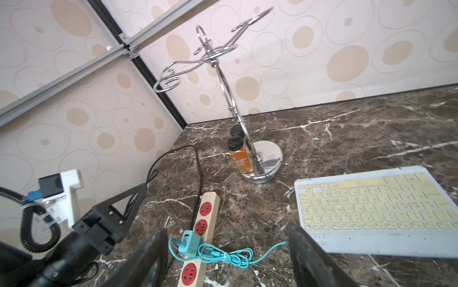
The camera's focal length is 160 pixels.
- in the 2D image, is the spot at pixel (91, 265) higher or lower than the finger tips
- lower
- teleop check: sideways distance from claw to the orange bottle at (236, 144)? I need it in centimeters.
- right by 1.8 cm
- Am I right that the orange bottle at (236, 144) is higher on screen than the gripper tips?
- yes
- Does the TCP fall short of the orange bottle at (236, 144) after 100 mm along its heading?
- yes
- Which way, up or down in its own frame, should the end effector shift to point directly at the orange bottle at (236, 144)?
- down
